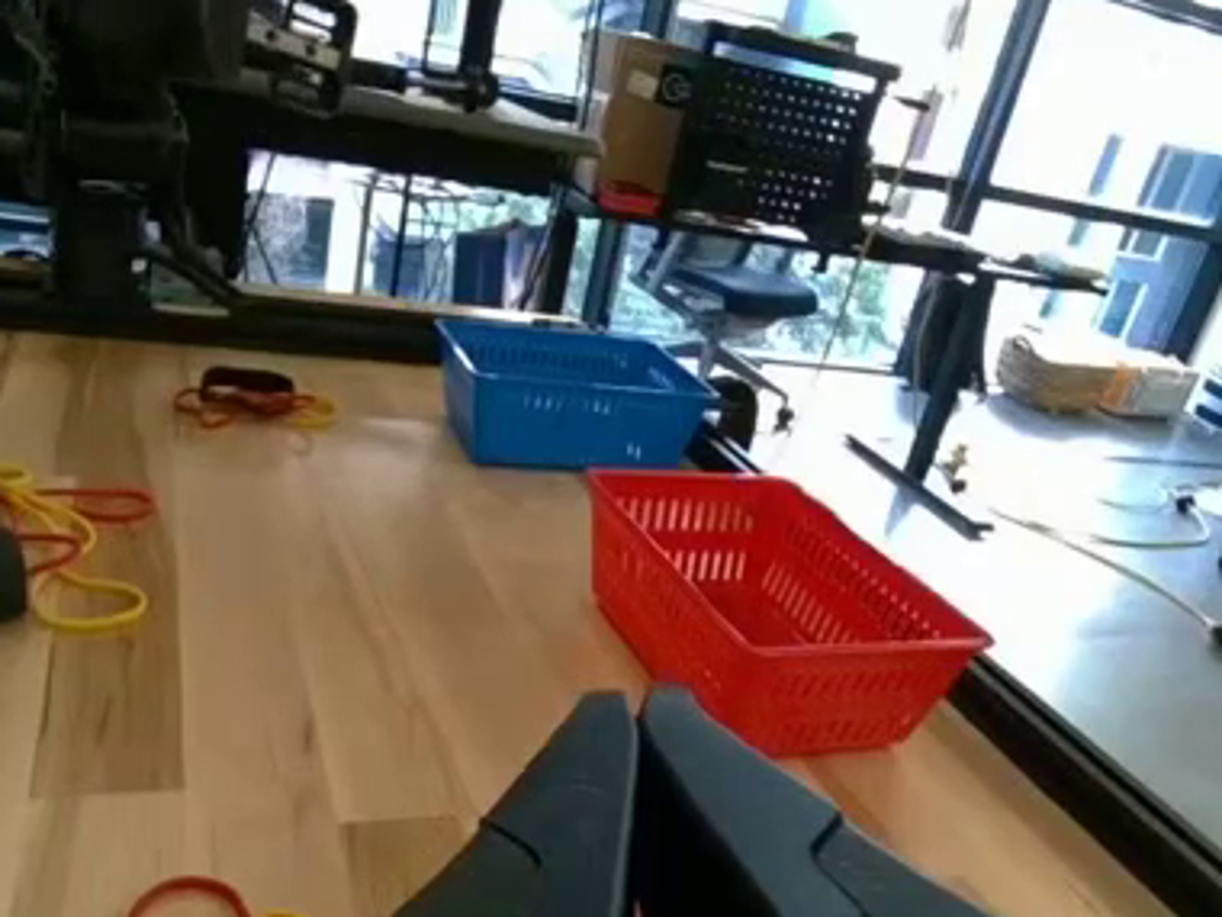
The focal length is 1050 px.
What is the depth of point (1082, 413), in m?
4.780
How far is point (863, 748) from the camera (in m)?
0.406
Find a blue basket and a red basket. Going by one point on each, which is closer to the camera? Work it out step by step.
Blue basket: at (570, 397), depth ≈ 58.7 cm
Red basket: at (763, 606), depth ≈ 50.1 cm
Comparison: 50.1 < 58.7
Closer to the camera: red basket
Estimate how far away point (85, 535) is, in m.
0.445
